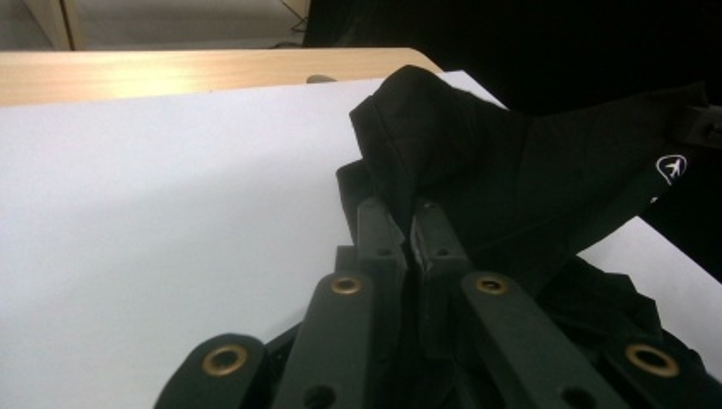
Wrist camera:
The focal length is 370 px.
**Question:** From the camera's viewpoint, is the spot at (273, 191) closer in than the black cloth near (511, 171)?
**Answer:** no

**Question:** Is the spot at (239, 113) further back in the scene than the spot at (373, 38)?
**Answer:** no

**Question:** What depth does the camera see the spot at (423, 60) at, in cm?
**Answer:** 60.4cm, roughly.

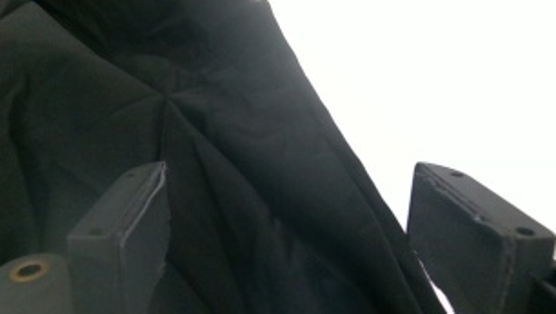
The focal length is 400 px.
**Question:** From the camera's viewpoint, is the spot at (237, 307) closer in than the spot at (320, 124)?
**Answer:** yes

**Question:** Is the spot at (460, 55) further back in the scene than the spot at (268, 282)?
**Answer:** yes

**Question:** What depth does the camera see the spot at (555, 222) at, in cm?
**Answer:** 15.7cm, roughly.

